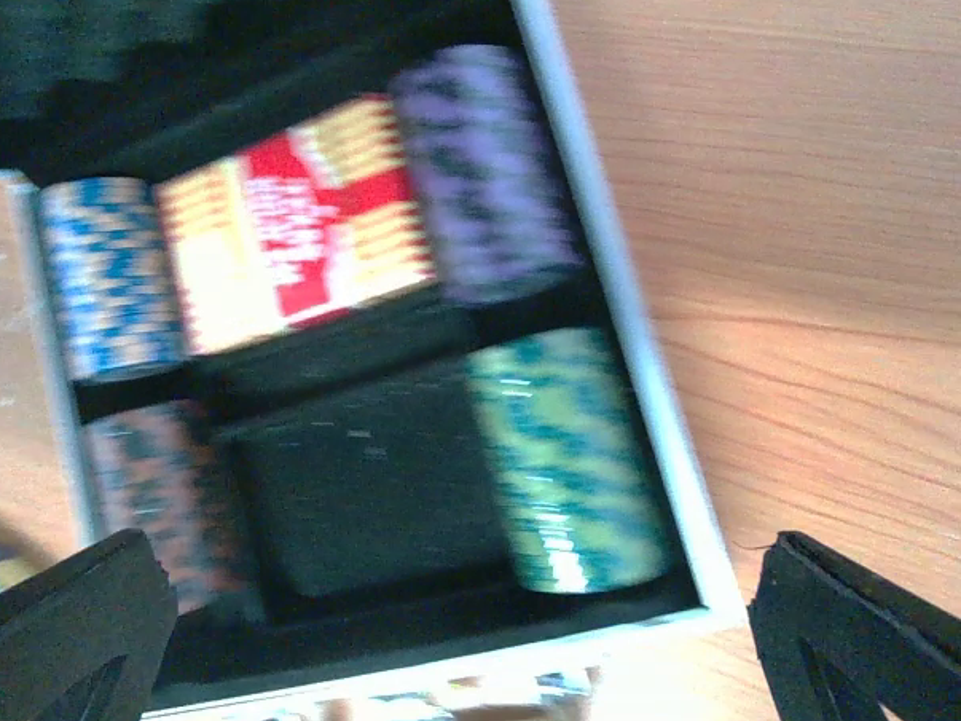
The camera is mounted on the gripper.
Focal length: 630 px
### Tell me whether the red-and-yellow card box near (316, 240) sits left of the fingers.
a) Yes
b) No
a

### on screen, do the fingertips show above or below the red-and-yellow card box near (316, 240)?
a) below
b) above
a

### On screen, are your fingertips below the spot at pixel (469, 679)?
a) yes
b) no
b

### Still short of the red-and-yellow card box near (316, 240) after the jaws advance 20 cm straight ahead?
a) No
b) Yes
a

